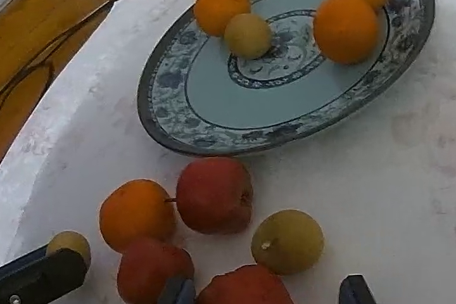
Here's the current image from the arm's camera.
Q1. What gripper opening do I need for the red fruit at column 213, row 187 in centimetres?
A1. 3.0 cm

